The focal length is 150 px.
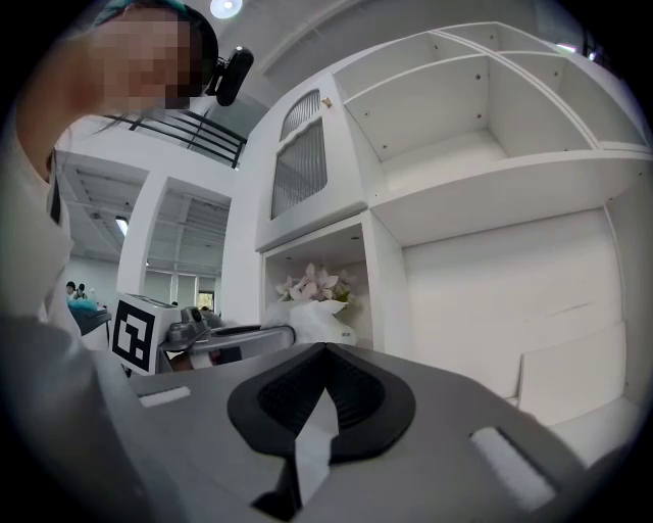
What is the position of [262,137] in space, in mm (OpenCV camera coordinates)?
(-707, -1376, 1343)

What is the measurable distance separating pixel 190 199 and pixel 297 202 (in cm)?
221.1

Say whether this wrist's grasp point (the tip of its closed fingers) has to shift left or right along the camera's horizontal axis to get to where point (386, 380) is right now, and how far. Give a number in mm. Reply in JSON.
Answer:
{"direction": "right", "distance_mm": 32}

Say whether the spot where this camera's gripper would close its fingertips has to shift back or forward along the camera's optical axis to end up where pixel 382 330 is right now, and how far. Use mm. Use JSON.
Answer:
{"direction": "forward", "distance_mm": 70}

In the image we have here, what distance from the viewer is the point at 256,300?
0.829 metres

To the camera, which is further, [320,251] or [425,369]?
[320,251]

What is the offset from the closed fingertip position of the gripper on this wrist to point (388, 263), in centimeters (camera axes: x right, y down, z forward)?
(10.5, -5.3, 13.1)

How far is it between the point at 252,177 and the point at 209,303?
540.2 centimetres

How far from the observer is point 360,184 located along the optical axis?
20.7 cm

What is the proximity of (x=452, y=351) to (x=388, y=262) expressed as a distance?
29.6 cm

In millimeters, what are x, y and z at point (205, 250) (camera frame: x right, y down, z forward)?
(-2954, -297, 3178)

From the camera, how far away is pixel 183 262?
328.1 centimetres

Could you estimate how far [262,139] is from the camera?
1.319 m

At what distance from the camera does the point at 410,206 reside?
203 mm

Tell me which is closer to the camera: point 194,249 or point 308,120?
point 308,120

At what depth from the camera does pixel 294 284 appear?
358 mm

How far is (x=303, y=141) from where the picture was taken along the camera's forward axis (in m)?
0.331

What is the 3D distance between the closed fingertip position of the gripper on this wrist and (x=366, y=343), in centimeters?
33.4

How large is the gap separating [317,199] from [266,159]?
359 mm

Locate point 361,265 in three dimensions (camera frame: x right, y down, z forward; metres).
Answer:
(0.096, 0.006, 0.426)

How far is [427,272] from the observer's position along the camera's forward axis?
350mm

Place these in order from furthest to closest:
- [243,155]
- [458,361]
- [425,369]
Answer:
[243,155]
[458,361]
[425,369]

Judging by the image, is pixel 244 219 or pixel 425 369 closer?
pixel 425 369

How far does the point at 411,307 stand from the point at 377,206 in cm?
28.6

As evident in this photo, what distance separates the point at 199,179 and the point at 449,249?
2129mm

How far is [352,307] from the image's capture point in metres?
0.413

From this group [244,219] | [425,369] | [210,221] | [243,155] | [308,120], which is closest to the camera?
[425,369]
